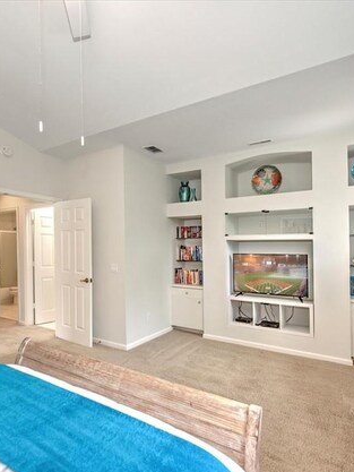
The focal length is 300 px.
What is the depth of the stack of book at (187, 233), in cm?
470.7
